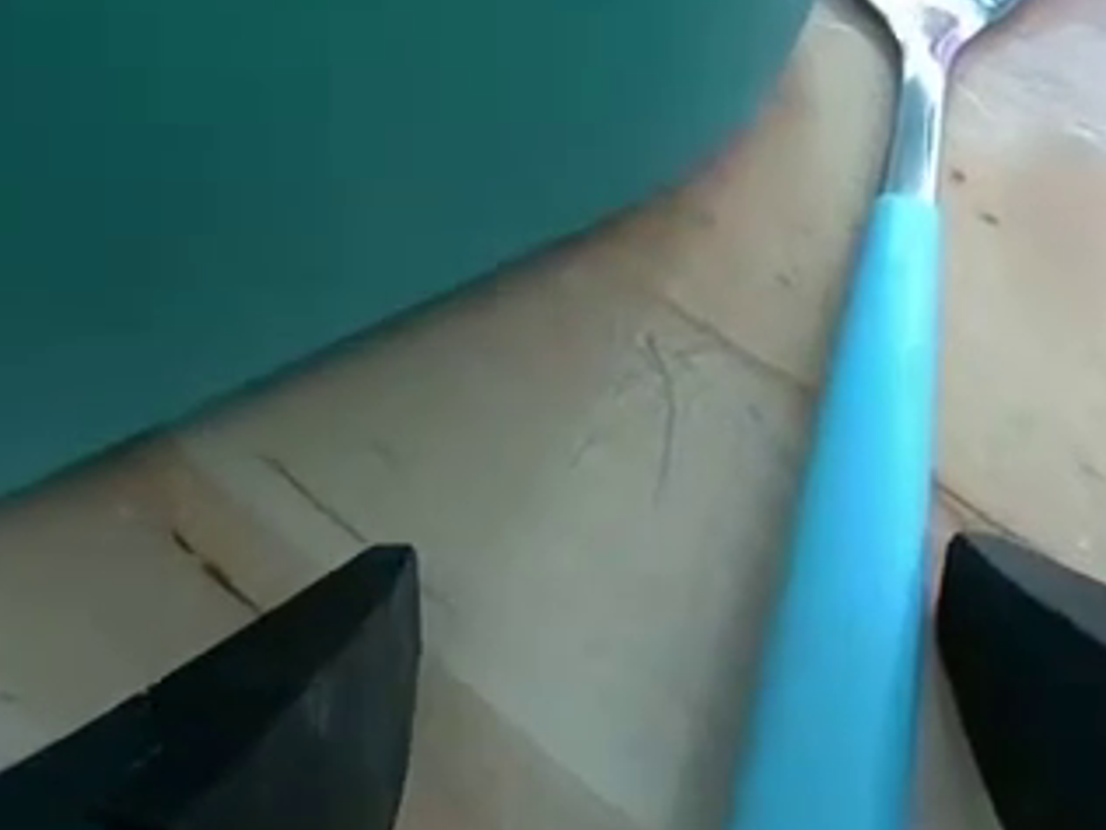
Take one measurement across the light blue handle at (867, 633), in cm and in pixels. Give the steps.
True size ≈ 1.3 cm
Opposite edges: (774, 616), (919, 643)
Apparent size = √((919 − 774)² + (643 − 616)²) = 147 px
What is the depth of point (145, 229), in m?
0.087
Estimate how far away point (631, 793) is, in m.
0.106
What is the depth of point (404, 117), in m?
0.088
